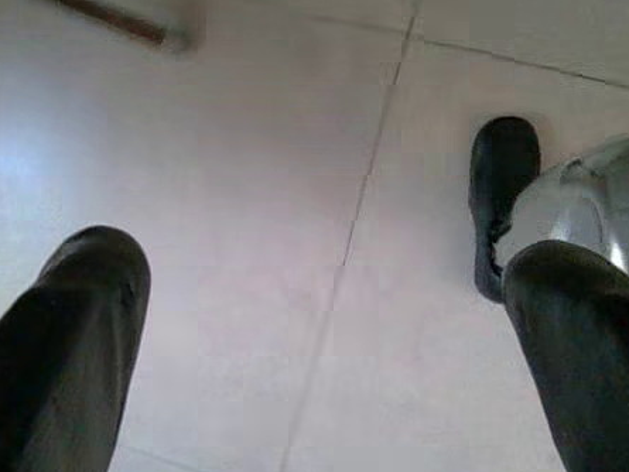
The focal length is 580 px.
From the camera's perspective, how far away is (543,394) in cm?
9.2

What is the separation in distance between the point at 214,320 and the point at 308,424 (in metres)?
0.179

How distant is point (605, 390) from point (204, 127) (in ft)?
2.133

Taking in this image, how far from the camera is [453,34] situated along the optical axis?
24.75 inches

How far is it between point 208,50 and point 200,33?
0.021m

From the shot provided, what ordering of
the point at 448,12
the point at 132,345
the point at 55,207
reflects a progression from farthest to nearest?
the point at 55,207 > the point at 448,12 > the point at 132,345

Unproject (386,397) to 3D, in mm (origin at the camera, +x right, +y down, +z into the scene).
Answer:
(87, 198, 707)

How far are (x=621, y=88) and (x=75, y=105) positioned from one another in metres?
0.628

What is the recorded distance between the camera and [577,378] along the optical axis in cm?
8.0

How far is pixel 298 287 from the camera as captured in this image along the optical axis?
704 millimetres

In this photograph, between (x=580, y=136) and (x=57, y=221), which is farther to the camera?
(x=57, y=221)

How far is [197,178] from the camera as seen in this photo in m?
0.696

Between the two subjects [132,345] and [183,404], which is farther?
[183,404]

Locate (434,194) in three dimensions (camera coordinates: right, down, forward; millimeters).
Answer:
(137, -48, 665)

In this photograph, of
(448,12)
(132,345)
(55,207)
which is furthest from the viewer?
(55,207)

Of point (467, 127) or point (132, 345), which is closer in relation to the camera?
point (132, 345)

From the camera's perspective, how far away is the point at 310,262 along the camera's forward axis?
0.697 metres

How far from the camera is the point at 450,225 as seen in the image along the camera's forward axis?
2.193 feet

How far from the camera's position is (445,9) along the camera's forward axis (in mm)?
624

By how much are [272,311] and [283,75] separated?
0.284m

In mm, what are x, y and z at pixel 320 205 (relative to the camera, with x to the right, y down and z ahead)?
(6, -36, 683)

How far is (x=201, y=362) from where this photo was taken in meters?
0.740

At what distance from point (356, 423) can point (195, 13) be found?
530 millimetres
